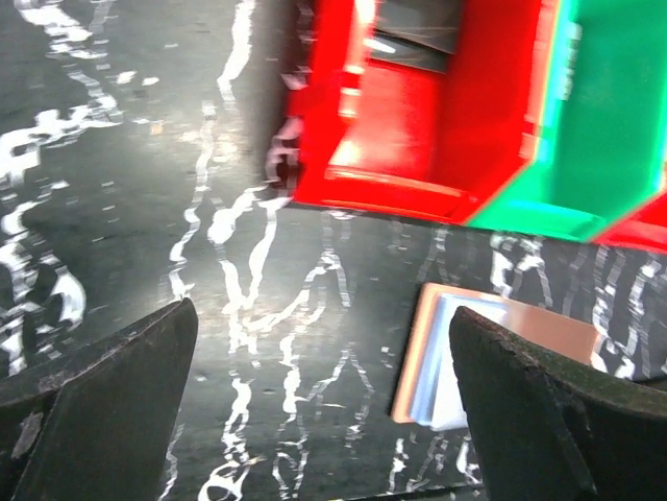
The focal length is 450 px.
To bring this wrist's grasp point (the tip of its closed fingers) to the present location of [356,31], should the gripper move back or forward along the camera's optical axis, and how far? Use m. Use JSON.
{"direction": "forward", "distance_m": 0.047}

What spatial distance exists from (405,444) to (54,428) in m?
0.310

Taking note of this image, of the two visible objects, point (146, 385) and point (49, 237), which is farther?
point (49, 237)

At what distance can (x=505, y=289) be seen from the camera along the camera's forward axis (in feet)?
1.188

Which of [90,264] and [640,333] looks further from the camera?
[640,333]

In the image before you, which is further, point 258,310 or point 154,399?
point 258,310

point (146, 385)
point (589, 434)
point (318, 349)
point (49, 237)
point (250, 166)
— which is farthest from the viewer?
point (318, 349)

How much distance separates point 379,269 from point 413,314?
4.5 centimetres

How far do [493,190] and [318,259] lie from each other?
11.4cm

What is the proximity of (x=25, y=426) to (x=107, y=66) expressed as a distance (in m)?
0.214

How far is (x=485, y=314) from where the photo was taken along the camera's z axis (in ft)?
1.177

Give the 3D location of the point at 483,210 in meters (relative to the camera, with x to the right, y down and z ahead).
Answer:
(0.094, -0.025, 0.286)

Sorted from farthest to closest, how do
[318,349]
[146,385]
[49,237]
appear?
[318,349] > [49,237] > [146,385]

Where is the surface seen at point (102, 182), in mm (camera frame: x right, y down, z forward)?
(-120, -36, 232)

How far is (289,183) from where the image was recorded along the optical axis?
27.5cm

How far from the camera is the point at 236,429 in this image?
0.281 meters

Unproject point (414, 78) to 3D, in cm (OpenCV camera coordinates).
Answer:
(5.3, -11.3, 29.9)

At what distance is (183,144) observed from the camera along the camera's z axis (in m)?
0.247

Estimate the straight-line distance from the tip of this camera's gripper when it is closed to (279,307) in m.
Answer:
0.138

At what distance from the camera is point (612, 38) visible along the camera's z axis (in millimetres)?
331

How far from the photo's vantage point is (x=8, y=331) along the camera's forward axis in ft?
0.731

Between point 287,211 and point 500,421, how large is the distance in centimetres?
19.6

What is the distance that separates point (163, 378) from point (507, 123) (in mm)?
226

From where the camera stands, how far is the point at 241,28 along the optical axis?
252 millimetres

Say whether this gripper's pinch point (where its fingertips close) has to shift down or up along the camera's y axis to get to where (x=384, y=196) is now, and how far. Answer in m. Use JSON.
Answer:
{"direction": "up", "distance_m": 0.050}

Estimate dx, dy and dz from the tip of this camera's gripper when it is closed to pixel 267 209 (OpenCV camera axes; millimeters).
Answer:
(-35, -44, 122)

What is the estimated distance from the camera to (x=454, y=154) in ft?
0.961
